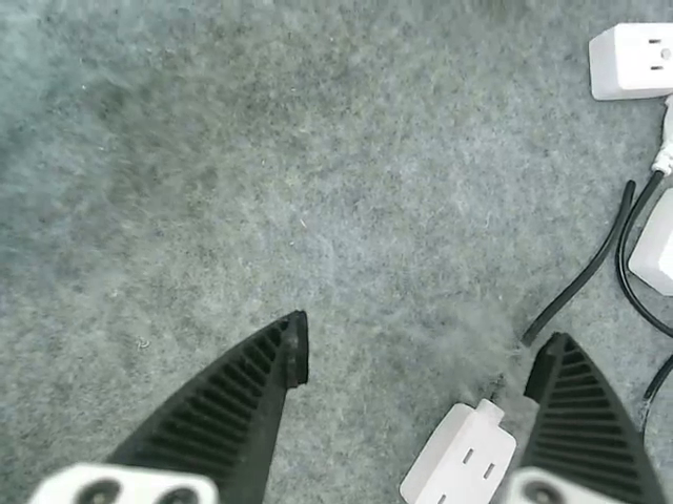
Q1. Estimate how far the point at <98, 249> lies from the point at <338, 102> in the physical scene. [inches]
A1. approx. 4.6 inches

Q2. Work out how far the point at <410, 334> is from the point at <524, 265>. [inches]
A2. approx. 2.5 inches

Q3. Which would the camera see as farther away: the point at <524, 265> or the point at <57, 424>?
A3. the point at <524, 265>

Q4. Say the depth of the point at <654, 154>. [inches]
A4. approx. 9.5 inches

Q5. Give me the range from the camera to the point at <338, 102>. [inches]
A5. approx. 8.2 inches

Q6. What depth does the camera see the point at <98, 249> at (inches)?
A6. approx. 7.5 inches

